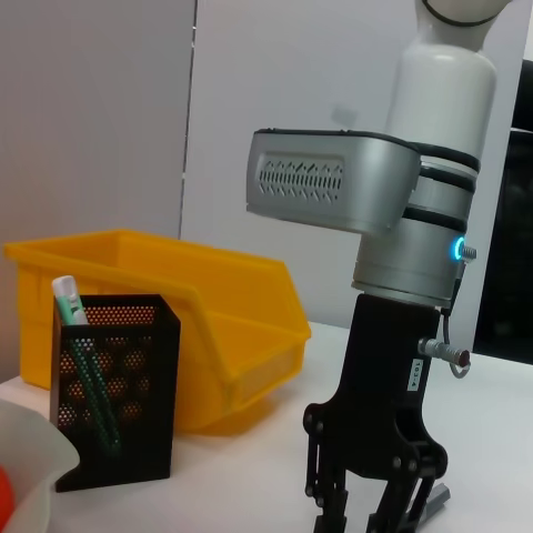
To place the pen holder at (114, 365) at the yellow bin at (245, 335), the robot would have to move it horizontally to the right in the image.
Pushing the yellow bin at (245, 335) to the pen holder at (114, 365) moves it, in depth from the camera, closer
